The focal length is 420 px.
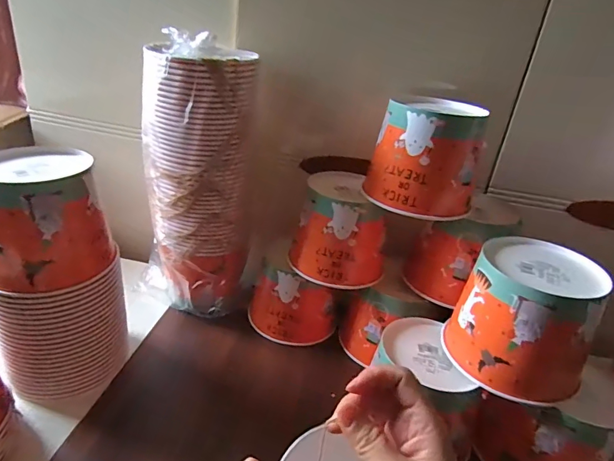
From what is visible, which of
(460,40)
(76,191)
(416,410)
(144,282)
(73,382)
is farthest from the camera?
(460,40)

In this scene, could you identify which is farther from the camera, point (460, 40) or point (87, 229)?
point (460, 40)

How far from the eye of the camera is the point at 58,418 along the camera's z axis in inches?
21.77

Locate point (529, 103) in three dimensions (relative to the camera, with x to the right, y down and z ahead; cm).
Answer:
(42.4, -24.2, 81.5)

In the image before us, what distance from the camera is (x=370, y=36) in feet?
3.03

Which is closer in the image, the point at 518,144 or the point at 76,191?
the point at 76,191

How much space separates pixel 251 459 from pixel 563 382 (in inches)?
14.67

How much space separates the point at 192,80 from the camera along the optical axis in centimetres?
55.5

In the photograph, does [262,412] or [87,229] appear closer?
[87,229]

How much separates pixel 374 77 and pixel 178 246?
1.908ft

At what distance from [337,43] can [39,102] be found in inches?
26.44

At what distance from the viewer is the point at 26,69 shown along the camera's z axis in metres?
0.86

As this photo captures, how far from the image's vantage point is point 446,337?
55.5cm

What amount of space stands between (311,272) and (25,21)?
0.77 meters

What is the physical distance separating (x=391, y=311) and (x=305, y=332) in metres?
0.15

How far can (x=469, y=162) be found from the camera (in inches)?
22.31

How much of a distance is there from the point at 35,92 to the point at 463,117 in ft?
2.90

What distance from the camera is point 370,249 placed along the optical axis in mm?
640

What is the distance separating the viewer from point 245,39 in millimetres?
867

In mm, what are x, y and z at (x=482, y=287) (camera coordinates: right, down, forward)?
(202, 66, 491)

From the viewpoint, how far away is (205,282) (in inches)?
27.77

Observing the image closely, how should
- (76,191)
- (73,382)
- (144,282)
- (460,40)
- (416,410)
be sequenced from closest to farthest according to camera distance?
(416,410) → (76,191) → (73,382) → (144,282) → (460,40)

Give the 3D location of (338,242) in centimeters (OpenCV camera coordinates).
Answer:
(4.5, 1.8, 61.9)
